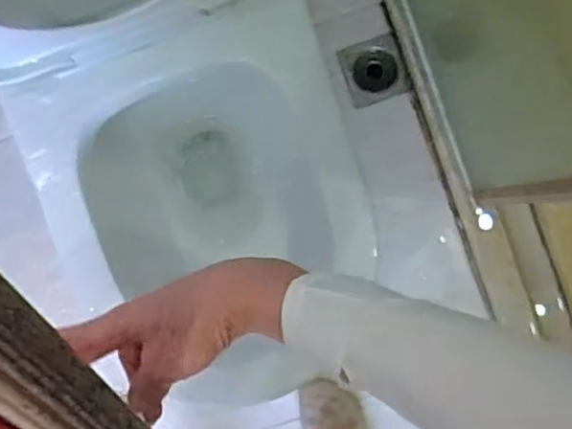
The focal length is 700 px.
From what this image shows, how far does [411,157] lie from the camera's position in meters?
1.076

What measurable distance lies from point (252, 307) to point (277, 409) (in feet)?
2.508

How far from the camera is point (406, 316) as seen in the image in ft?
1.094

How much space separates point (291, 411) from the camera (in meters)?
1.098

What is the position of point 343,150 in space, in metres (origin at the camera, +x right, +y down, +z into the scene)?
(0.061, -0.068, 0.746)

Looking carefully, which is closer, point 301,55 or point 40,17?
point 40,17

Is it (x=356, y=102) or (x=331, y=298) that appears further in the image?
(x=356, y=102)

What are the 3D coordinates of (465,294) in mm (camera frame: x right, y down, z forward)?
(260, 116, 1021)

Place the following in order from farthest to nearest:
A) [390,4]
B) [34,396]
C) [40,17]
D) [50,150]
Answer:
[390,4] → [50,150] → [40,17] → [34,396]

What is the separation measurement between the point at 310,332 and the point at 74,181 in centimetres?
47.1

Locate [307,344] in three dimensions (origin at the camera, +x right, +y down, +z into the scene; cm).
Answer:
(1.1, 6.5, 35.1)

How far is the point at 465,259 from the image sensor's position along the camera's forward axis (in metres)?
1.066

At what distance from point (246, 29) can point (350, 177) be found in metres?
0.195

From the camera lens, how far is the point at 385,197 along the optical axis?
107.3cm

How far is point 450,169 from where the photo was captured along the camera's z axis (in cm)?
104.3

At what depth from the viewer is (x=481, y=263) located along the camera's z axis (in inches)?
41.24

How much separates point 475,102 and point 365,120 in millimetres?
170

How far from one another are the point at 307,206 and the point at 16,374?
1.829ft

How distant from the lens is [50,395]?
0.267 metres

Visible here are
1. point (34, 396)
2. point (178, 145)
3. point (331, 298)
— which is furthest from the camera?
point (178, 145)

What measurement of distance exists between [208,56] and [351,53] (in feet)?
1.247

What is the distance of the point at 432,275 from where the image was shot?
1.030 meters

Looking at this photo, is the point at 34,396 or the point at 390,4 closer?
the point at 34,396
